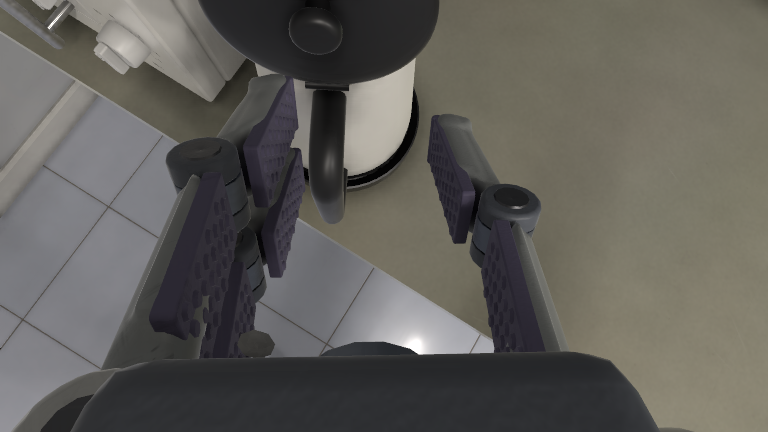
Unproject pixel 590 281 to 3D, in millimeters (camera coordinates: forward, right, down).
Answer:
(479, 244, 77)

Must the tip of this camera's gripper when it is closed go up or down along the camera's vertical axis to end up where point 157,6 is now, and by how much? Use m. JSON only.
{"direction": "up", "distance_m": 0.144}

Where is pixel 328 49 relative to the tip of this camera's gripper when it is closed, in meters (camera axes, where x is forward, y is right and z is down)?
(0.058, -0.020, -0.061)

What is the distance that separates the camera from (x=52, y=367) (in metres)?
1.194

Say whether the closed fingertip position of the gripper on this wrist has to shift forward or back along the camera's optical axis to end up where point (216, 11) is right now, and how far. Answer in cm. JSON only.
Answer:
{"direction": "forward", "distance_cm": 6.6}

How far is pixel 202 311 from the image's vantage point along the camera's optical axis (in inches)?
2.59

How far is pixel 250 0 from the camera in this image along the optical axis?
0.615ft

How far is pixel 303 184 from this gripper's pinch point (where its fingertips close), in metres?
0.033

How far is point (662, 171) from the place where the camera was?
1.659 feet

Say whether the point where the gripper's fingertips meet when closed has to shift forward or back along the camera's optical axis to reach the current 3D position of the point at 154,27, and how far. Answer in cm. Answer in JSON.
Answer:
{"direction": "forward", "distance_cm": 19.0}

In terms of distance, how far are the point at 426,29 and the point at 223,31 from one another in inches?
4.16

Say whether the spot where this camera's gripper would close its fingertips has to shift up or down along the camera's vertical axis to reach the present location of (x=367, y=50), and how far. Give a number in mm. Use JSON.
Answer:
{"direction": "up", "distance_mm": 72}

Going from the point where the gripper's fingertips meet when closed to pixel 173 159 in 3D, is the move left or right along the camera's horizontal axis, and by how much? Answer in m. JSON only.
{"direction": "left", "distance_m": 0.038}

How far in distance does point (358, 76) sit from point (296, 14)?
2.83 inches

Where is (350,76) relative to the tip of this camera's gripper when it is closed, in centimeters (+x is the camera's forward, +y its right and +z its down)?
(11.2, -1.4, -6.7)

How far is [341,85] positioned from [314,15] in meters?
0.087

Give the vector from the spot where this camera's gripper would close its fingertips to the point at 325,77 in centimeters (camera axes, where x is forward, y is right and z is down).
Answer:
(11.4, -2.9, -6.6)

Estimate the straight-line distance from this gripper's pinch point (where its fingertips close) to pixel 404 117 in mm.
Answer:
270

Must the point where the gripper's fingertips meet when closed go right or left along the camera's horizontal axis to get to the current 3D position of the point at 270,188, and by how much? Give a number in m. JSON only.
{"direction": "left", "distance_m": 0.023}

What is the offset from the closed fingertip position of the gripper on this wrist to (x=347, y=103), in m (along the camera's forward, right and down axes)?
(0.161, -0.020, -0.064)
